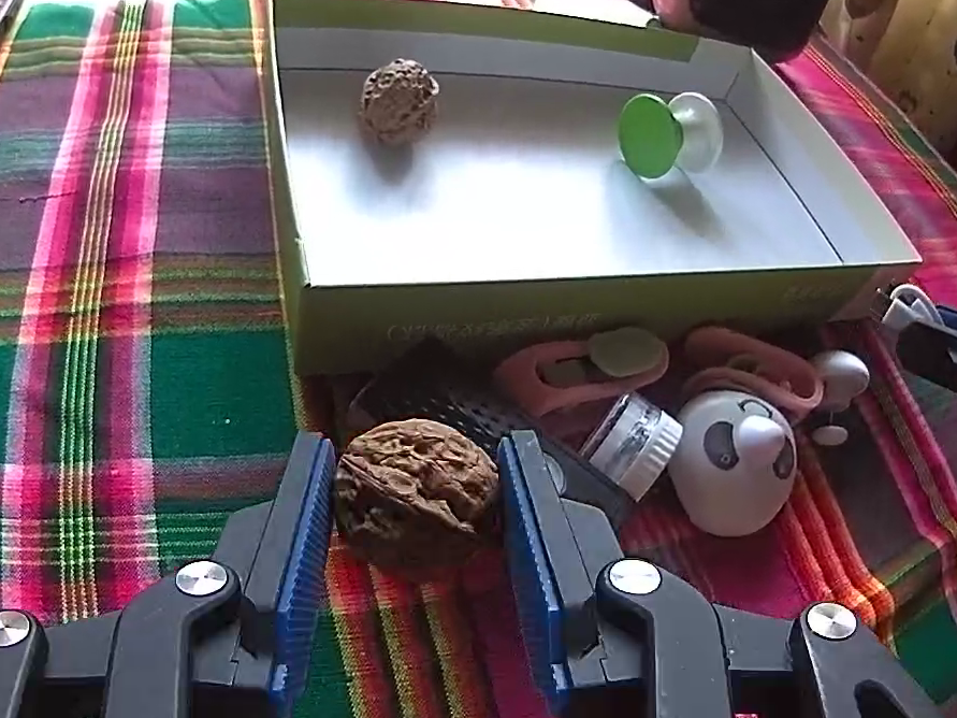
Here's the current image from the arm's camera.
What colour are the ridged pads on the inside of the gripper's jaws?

The ridged pads are blue.

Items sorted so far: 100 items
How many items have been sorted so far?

100 items

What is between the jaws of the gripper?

A brown walnut is between the gripper's jaws.

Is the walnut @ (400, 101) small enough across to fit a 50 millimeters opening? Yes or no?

yes

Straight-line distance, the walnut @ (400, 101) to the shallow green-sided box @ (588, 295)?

95 millimeters

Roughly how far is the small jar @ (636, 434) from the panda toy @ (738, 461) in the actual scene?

36 millimeters

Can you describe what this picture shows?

A gripper is working over a colourful plaid cloth, with an open shallow box and a jumble of small items including a panda-faced object in front of it.

